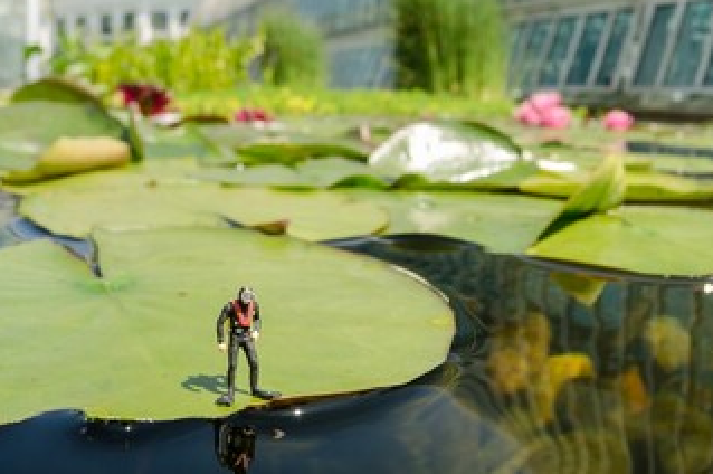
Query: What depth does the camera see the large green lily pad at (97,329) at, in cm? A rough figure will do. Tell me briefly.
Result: Looking through the camera, the large green lily pad at (97,329) is about 24 centimetres away.
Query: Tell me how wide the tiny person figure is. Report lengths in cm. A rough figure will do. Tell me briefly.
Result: Measured across, the tiny person figure comes to 1 centimetre.
